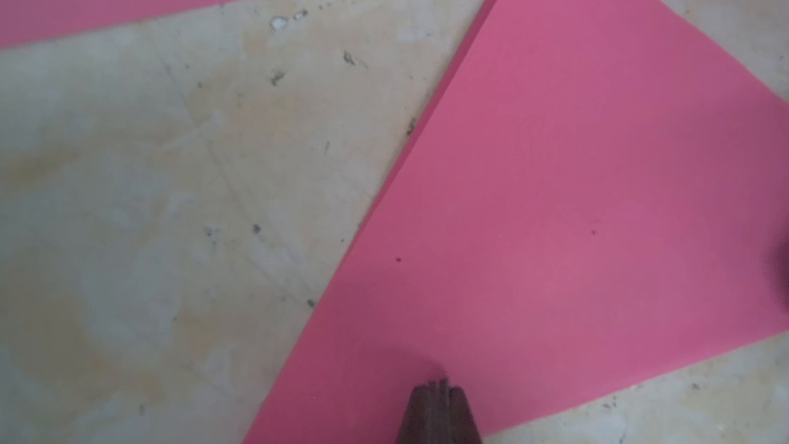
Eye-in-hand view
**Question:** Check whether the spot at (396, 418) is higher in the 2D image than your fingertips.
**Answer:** no

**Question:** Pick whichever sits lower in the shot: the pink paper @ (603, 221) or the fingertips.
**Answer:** the fingertips

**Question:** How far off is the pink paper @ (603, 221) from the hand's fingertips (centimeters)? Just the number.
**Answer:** 6.9

